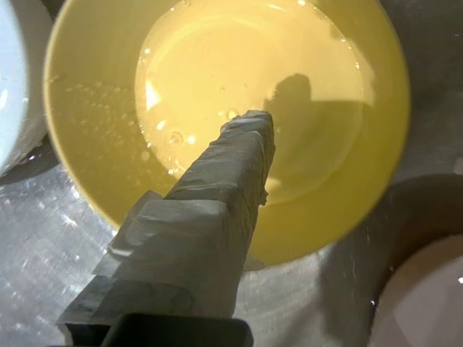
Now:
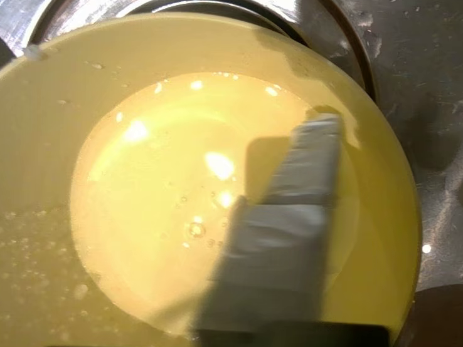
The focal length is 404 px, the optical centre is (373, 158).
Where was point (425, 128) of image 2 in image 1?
[416, 40]
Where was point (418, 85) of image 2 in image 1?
[409, 2]
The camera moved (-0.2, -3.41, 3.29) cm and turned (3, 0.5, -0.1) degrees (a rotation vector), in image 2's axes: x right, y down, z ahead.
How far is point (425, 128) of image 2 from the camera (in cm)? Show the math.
Match in image 1: (416, 40)
Lens distortion: small
Without the rotation = (416, 40) rotated by (-3, -0.5, 0.1) degrees = (412, 63)
Parallax in y = 63 − 128 = -65 px
Pixels from centre = 63 − 158 = -95 px
Depth = (focal length × move down − pixels from centre × move ahead) ÷ parallax = (404 × (-3.41) − (-95) × 3.29) ÷ (-65) = (-1377.64 − (-312.55)) ÷ (-65) = -1065.09 ÷ (-65) = 16.4 cm
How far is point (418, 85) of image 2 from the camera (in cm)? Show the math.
Match in image 1: (409, 2)
Lens distortion: small
Without the rotation = (409, 2) rotated by (-3, -0.5, 0.1) degrees = (405, 26)
Parallax in y = 26 − 85 = -59 px
Pixels from centre = 26 − 158 = -132 px
Depth = (focal length × move down − pixels from centre × move ahead) ÷ parallax = (404 × (-3.41) − (-132) × 3.29) ÷ (-59) = (-1377.64 − (-434.28)) ÷ (-59) = -943.36 ÷ (-59) = 16.0 cm
